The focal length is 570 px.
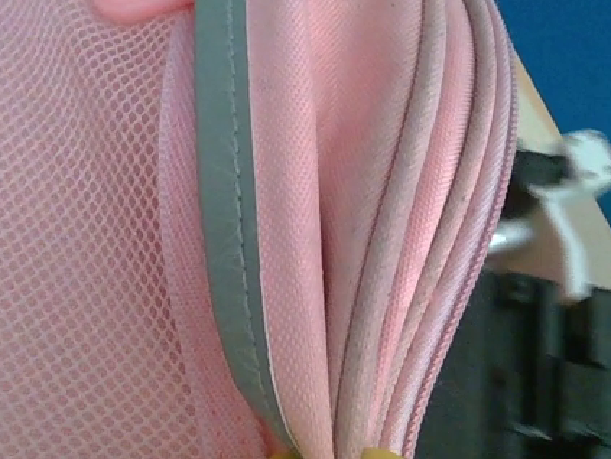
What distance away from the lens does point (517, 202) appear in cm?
18.9

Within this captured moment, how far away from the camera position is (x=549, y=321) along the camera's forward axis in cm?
15.2

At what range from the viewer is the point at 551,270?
0.180 metres

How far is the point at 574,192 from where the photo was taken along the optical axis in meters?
0.183

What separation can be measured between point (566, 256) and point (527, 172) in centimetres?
3.0

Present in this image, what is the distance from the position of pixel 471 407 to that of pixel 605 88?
428 millimetres

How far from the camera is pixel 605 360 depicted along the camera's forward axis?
0.480 feet

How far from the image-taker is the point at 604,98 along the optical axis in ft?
1.562

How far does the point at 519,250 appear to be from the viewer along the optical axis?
0.190 metres

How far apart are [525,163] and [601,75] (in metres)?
0.353

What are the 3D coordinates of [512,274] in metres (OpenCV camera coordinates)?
(0.058, 0.013, 0.157)

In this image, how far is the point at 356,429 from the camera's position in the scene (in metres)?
0.080

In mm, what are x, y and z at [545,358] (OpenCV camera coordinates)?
(64, 35, 147)

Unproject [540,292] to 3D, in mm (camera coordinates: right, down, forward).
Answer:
(66, 18, 157)

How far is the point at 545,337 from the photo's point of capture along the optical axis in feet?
0.490
